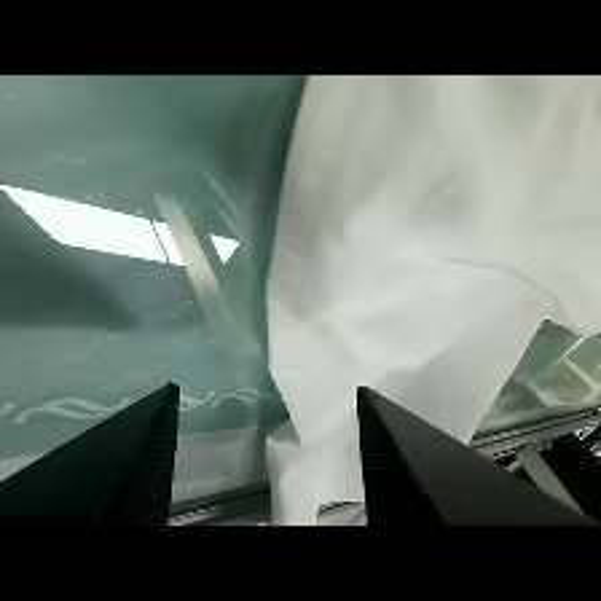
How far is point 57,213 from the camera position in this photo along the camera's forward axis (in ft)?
0.47

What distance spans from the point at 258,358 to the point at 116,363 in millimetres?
61

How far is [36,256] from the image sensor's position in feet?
0.48

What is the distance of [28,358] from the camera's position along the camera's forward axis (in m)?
0.17

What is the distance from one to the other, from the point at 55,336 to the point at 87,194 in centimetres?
4.5

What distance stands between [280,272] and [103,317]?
0.06 meters

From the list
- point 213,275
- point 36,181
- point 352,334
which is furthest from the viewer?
point 352,334

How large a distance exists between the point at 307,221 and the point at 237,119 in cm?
4.9

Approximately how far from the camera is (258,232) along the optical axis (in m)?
0.18

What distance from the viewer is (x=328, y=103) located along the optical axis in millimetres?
163

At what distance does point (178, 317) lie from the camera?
0.629 ft

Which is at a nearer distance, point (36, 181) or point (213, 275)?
point (36, 181)

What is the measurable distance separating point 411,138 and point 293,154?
1.75 inches

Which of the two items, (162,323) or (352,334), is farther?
(352,334)

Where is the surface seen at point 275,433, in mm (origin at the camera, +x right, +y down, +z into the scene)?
(-2, 55, 289)

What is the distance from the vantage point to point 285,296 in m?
0.22

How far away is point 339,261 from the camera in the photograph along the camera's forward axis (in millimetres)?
216

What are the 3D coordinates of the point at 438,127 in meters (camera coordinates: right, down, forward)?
(0.048, -0.056, 0.195)

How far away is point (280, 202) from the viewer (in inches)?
7.09

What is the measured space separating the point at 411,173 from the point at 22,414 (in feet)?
0.45

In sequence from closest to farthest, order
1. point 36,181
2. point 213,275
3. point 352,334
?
point 36,181
point 213,275
point 352,334

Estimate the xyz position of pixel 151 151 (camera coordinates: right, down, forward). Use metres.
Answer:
(-0.029, -0.036, 0.144)
